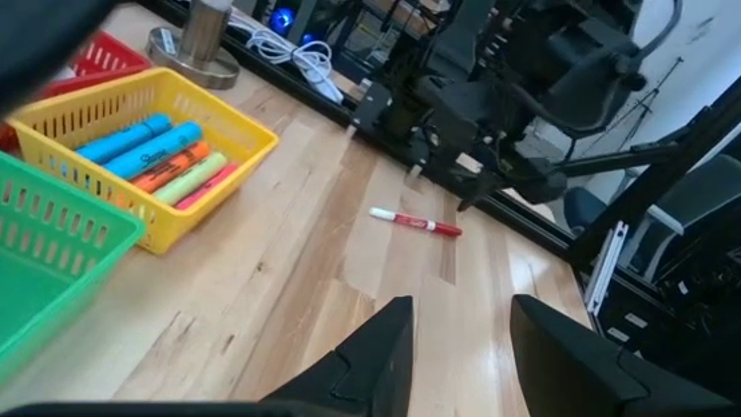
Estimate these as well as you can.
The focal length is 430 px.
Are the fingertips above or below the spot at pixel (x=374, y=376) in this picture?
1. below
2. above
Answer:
2
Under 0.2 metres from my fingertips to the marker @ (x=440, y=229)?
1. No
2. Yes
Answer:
1
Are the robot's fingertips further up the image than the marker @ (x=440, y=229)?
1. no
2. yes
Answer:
1
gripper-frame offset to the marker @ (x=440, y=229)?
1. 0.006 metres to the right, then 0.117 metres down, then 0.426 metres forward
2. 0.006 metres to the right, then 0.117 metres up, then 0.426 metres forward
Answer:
1
